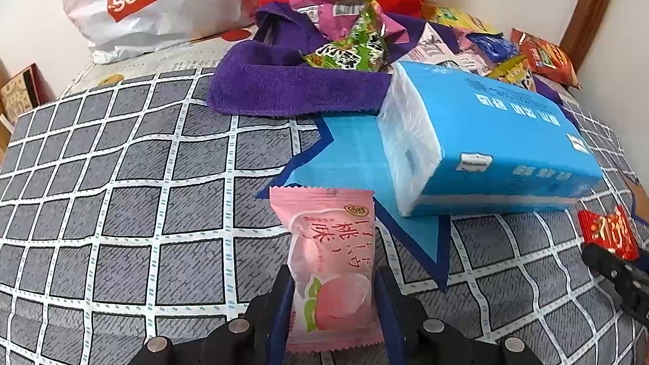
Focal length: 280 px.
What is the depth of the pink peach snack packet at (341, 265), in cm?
10.8
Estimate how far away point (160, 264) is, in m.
0.117
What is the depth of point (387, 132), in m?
0.177
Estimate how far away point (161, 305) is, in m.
0.105
